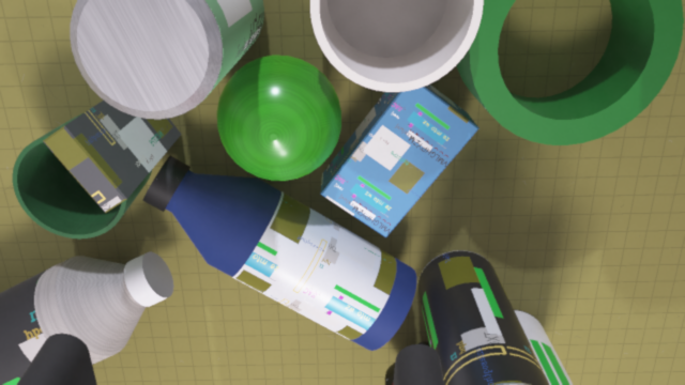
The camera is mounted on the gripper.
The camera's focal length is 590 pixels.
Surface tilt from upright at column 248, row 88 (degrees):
41
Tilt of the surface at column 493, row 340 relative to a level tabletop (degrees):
90
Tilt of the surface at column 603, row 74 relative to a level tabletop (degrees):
90
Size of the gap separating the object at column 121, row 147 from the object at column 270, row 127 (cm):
3
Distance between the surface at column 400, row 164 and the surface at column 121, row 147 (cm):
15
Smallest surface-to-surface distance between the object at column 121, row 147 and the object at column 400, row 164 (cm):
9
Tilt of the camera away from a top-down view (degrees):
23
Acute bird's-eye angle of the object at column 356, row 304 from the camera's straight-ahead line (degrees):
56
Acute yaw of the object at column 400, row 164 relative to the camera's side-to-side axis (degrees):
54
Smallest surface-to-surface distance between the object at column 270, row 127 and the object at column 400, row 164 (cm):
1
